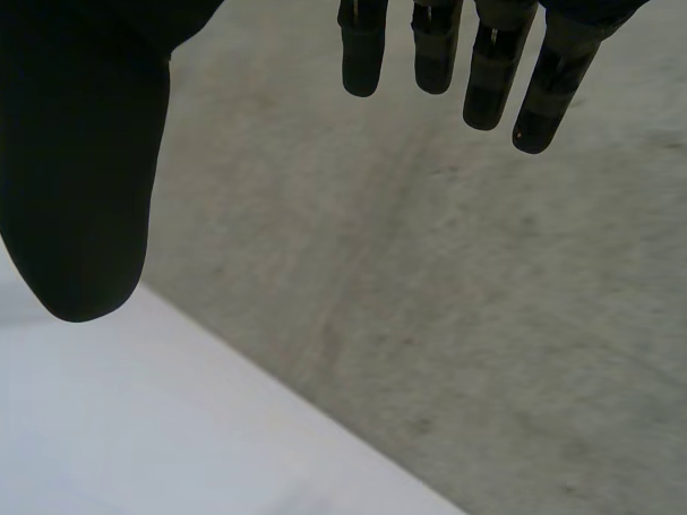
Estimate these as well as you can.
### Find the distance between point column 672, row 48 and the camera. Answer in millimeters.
about 553 millimeters

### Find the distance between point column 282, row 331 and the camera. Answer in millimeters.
about 735 millimeters

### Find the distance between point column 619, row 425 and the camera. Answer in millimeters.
about 567 millimeters

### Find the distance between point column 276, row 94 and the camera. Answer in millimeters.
about 748 millimeters

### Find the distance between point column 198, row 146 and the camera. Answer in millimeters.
about 801 millimeters

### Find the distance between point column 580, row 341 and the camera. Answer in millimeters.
about 584 millimeters

